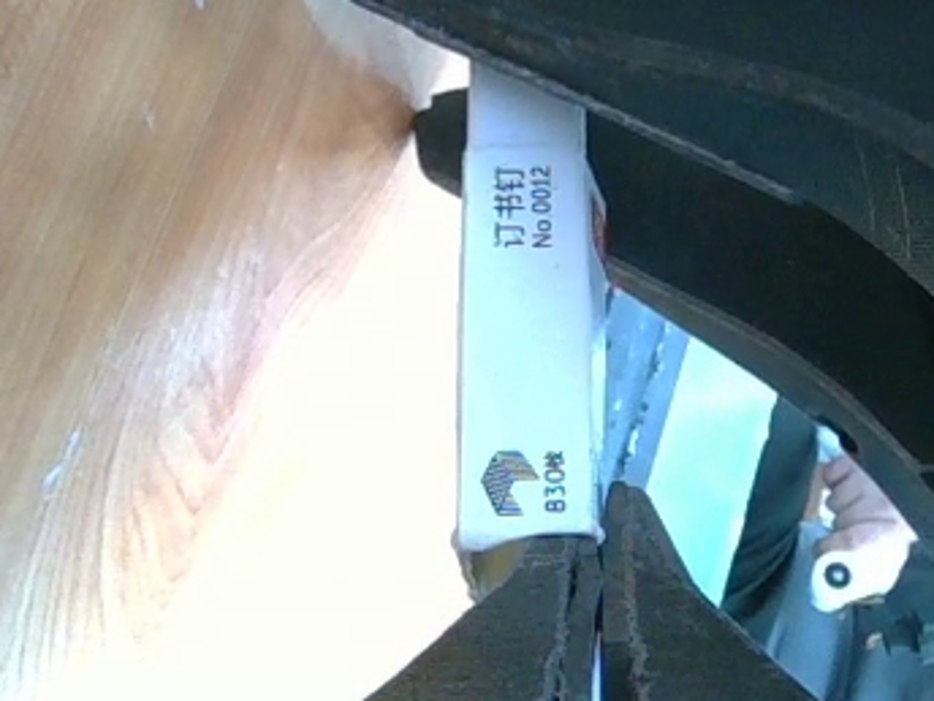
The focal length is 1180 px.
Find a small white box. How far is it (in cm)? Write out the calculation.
Position in the image: (528, 191)
Edge pixels: (463, 309), (604, 311)
Size in the image = √((604 - 463)² + (311 - 309)²) = 141 px
True size ≈ 1.6 cm
Depth = focal length · true size / size in the image = 1180 · 1.6 / 141 = 13.4 cm
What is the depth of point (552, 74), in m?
0.134
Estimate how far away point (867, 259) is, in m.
0.168
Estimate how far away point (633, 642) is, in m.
0.093
